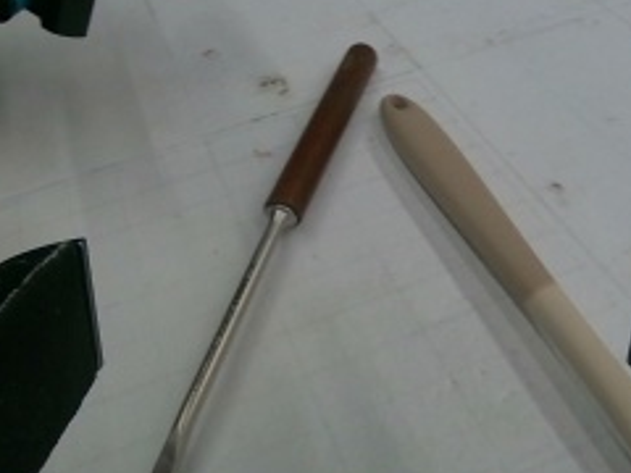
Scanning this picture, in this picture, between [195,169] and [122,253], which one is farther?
[195,169]

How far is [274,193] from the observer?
0.24m

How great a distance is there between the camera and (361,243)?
0.802 feet

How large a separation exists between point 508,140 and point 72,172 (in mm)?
216

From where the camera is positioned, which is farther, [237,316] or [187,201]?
[187,201]

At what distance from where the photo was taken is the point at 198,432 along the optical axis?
19.8 centimetres

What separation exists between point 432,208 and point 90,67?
0.23m

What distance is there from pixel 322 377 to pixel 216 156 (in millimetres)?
130

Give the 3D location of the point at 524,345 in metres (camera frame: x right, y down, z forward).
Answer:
(0.076, 0.040, 0.211)

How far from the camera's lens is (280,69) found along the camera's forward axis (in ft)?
1.07

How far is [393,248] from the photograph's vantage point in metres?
0.24

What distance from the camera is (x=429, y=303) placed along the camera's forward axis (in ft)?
0.73

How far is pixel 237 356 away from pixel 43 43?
0.876 feet

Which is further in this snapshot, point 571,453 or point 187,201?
point 187,201

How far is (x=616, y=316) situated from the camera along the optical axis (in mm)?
216

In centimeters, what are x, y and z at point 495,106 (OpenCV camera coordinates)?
(9.2, -6.7, 29.4)

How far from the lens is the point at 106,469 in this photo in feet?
0.63

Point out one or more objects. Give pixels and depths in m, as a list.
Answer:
- thin bright steel shaft (214, 366): 0.206 m
